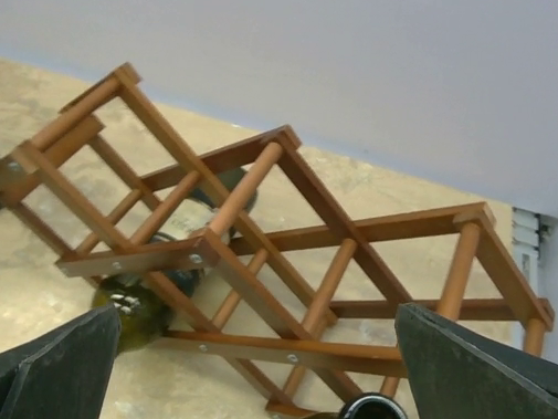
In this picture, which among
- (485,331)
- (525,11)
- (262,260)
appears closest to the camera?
(262,260)

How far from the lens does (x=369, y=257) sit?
1.336ft

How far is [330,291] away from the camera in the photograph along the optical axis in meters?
0.37

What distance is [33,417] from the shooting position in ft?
0.29

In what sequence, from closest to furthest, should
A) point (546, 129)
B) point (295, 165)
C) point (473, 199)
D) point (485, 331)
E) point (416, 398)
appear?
point (416, 398) → point (295, 165) → point (485, 331) → point (546, 129) → point (473, 199)

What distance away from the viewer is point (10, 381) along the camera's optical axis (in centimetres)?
8.1

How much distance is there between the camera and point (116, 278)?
0.42 m

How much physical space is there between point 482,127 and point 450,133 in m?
0.04

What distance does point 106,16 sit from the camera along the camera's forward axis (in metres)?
0.67

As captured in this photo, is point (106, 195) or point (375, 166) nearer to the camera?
point (106, 195)

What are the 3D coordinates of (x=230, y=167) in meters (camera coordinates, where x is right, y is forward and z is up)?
(-0.043, 0.424, 0.037)

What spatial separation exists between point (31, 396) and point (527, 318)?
1.212ft

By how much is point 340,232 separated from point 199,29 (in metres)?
0.39

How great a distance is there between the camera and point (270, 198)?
0.64 metres

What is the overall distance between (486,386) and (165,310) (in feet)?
1.19

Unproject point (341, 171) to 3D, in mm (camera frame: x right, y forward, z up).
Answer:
(88, 680, 53)

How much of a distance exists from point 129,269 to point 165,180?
0.478 feet

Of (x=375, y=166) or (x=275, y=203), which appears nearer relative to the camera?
(x=275, y=203)

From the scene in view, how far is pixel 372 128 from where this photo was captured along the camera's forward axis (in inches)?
26.23

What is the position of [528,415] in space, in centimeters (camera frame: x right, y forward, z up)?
(3.9, 7.7, -3.2)

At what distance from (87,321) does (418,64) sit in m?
0.55

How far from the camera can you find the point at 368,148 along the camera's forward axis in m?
0.69

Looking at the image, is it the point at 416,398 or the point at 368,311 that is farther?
the point at 368,311
